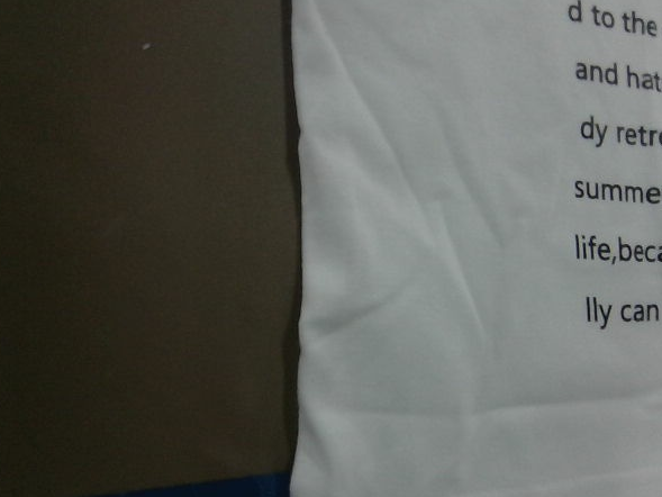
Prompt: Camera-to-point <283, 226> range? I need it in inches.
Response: 6.2 inches

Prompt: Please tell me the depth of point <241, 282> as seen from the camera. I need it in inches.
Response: 6.0 inches

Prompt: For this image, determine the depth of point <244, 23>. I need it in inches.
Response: 6.2 inches

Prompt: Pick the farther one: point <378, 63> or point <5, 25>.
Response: point <378, 63>

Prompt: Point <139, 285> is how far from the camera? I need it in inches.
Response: 5.6 inches

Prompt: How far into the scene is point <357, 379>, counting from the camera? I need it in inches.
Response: 6.3 inches

